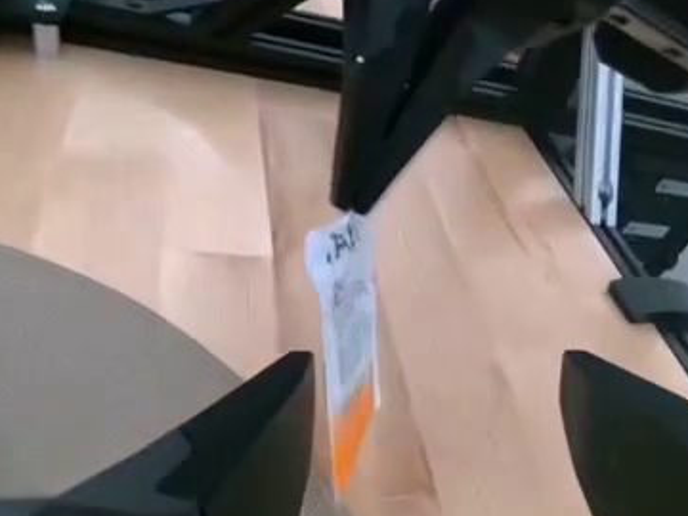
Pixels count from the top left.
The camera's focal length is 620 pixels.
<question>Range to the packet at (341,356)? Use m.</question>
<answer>approximately 0.162 m</answer>
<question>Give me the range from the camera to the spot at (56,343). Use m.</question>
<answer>approximately 0.208 m</answer>
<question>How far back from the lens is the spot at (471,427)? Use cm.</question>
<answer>approximately 22.8 cm</answer>
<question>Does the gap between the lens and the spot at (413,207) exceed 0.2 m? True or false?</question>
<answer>true</answer>
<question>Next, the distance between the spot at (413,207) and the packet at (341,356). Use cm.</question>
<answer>approximately 17.9 cm</answer>
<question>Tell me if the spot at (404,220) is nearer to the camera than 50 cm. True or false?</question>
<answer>true</answer>
